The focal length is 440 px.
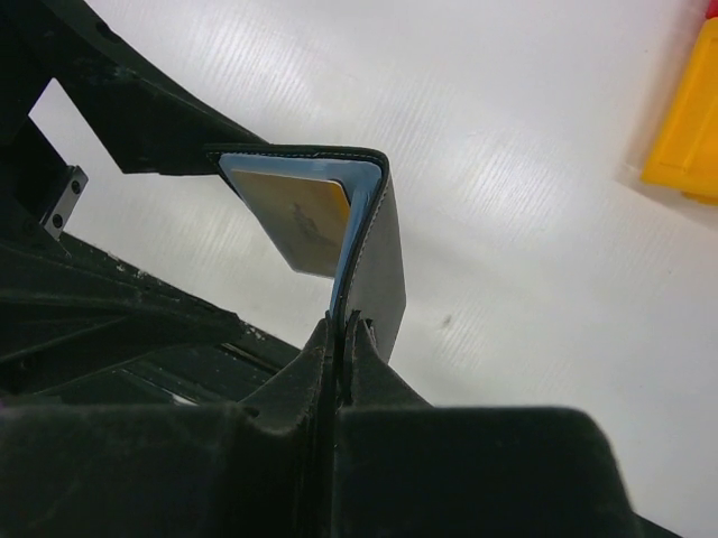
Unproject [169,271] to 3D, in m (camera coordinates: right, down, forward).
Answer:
(-0.173, 0.000, 0.395)

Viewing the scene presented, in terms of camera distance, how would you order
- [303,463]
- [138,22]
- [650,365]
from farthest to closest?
[650,365] > [138,22] > [303,463]

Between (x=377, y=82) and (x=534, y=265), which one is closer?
(x=377, y=82)

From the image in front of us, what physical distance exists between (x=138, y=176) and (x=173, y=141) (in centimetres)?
21.6

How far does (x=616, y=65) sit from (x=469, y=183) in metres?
0.15

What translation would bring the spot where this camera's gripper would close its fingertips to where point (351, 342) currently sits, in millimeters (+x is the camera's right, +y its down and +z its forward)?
(3, -1, -31)

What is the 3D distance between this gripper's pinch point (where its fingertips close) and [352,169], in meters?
0.06

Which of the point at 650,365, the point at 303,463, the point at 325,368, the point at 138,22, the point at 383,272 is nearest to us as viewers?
the point at 303,463

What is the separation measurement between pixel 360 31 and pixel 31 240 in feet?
0.94

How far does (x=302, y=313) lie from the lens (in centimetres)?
39.8

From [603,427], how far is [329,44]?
0.42 m

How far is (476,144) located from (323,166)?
0.23m

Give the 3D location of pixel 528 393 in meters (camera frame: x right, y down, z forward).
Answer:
(0.155, 0.114, 0.407)

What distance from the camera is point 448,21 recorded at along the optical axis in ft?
1.13

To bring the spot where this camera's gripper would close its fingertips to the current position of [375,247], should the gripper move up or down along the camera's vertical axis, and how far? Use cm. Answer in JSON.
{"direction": "up", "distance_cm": 2.8}

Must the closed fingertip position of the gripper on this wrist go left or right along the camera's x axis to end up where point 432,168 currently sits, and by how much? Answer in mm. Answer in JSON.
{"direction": "right", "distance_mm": 65}

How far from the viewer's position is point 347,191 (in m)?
0.17

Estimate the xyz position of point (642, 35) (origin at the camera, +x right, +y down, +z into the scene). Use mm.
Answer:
(221, -186, 343)

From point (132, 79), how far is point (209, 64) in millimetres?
215

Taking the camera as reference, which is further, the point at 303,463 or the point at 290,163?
the point at 290,163

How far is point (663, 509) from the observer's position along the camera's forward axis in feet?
1.40

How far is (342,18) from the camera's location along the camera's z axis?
1.139ft

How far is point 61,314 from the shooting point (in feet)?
0.44

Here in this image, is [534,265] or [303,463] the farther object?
[534,265]

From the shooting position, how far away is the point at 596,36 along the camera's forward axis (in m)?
0.34

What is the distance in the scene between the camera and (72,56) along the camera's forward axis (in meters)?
0.16

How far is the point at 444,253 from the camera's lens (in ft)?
1.25
